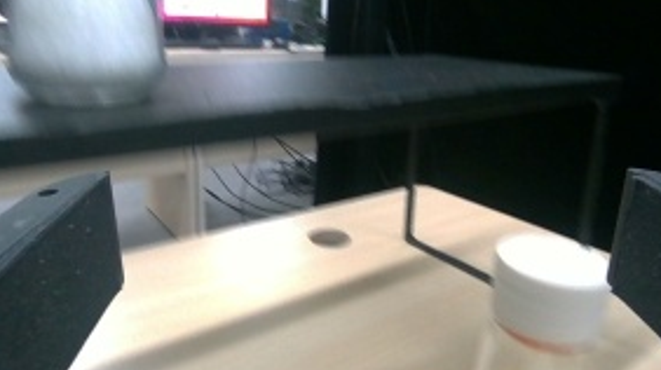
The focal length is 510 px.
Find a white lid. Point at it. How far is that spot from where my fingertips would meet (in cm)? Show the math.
Where the fingertips would meet: at (363, 182), depth ≈ 11.4 cm
White lid: at (549, 270), depth ≈ 22.9 cm
Ahead = object depth - fingertip depth = 22.9 - 11.4 = 11.5 cm
Right of the fingertips ≈ 9.4 cm
Down from the fingertips ≈ 4.8 cm
Distance = √(ahead² + right² + down²) = √(11.5² + 9.4² + 4.8²) = 15.6 cm
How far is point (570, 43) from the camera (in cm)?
124.8
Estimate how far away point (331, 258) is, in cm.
52.5
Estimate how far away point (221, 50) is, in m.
2.063
